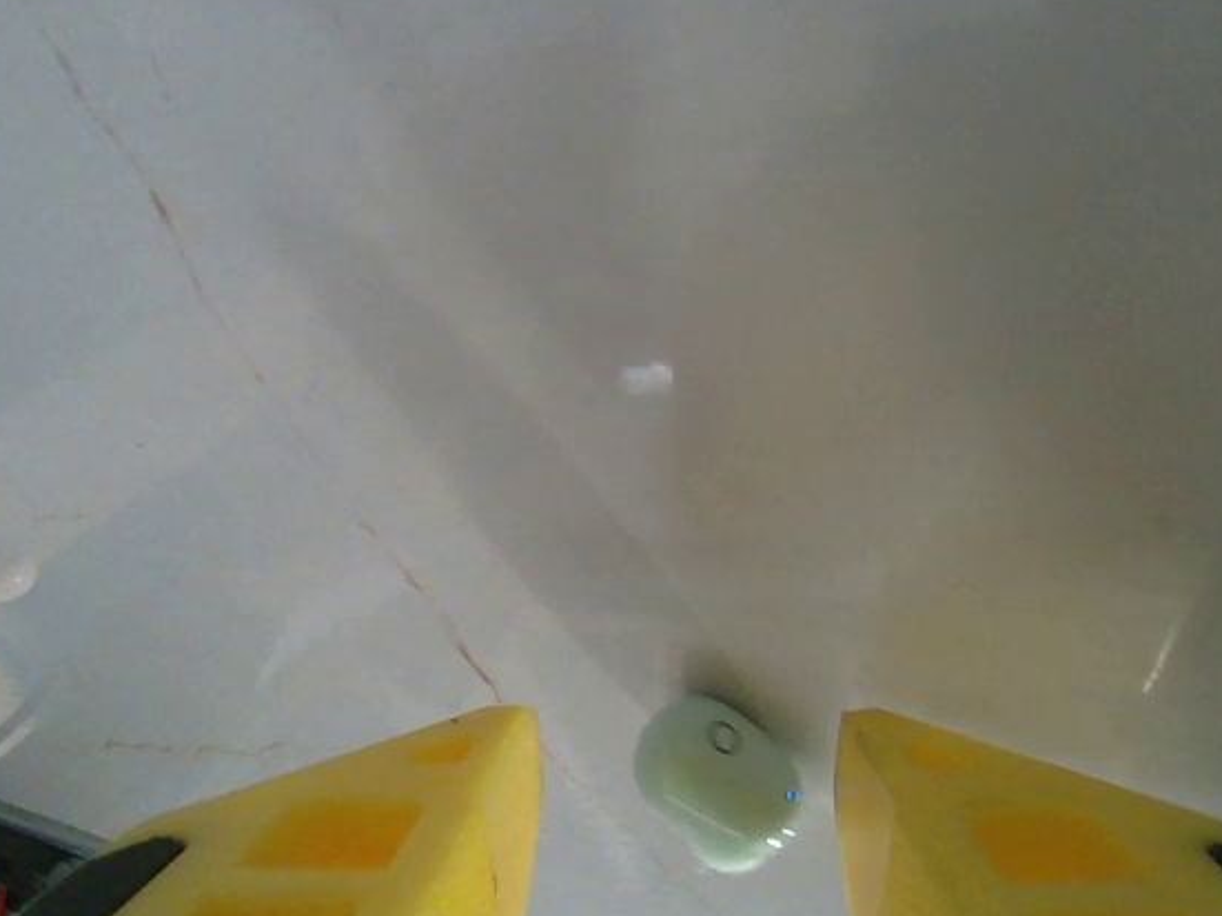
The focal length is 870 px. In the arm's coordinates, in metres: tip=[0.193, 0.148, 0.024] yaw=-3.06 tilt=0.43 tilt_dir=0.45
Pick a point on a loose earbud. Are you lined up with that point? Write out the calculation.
Loose earbud: at (721, 788)
Where the gripper would land: (732, 660)
Offset right in the picture ≈ 0.003 m
Offset up in the picture ≈ -0.009 m
Picture right, in the arm's axes = (cos(yaw), sin(yaw)) = (cos(-3.06), sin(-3.06)) = (-0.997, -0.082)
Picture up, in the arm's axes = (-sin(yaw), cos(yaw)) = (0.082, -0.997)
Move = offset right × picture right + offset up × picture up = 0.003 × (-0.997, -0.082) + (-0.009) × (0.082, -0.997) = (-0.004, 0.009) m
Goal = tip + move = (0.193, 0.148) + (-0.004, 0.009) = (0.189, 0.157) m
Length of the move = √((-0.004)² + 0.009²) = 0.010 m
Lined up (within 0.02 m)? 0.010 < 0.02, so yes
